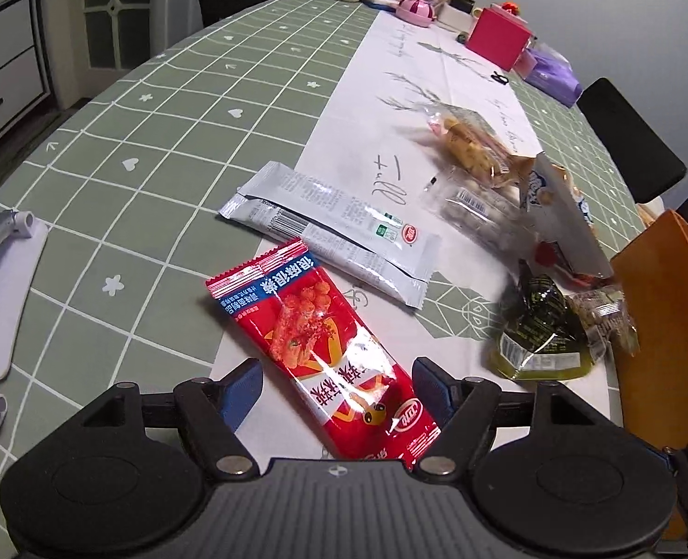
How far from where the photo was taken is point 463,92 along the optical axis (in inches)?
17.12

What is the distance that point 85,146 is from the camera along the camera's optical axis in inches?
8.34

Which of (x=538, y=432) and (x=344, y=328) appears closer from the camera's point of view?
(x=538, y=432)

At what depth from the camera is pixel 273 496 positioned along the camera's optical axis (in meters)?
0.05

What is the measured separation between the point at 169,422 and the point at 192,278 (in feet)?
0.38

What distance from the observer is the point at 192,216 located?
0.20m

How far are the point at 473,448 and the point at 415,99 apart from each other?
400 millimetres

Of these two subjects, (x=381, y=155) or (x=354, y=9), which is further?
(x=354, y=9)

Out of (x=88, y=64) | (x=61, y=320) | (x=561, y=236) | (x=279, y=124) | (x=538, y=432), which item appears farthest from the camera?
(x=88, y=64)

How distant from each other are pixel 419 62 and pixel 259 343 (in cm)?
50.6

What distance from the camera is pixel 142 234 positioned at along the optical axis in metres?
0.19

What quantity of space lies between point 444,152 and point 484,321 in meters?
0.18

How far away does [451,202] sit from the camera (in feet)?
0.85

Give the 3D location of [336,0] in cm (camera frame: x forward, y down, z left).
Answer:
(61.1, -65.1, 1.3)

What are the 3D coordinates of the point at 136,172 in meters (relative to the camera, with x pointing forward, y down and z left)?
(0.211, -0.079, 0.151)

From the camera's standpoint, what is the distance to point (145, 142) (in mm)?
229

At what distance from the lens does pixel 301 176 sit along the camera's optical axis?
23.6cm

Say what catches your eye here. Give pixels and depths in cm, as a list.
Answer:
- grey-white packet (336, 228): 21.3 cm
- red snack packet (331, 362): 16.7 cm
